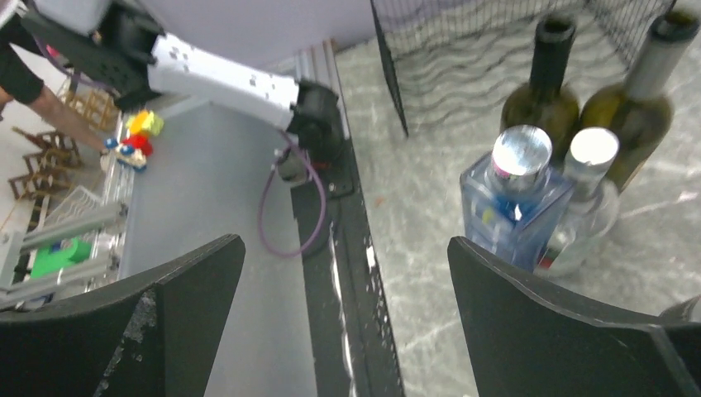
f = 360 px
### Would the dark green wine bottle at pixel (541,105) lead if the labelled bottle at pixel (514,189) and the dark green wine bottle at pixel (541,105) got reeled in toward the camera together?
no

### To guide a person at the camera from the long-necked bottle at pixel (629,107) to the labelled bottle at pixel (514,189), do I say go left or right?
left

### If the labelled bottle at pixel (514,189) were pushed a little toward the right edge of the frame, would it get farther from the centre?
yes

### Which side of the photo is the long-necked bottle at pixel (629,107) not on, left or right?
left

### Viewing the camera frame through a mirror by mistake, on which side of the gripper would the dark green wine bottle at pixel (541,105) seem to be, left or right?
left

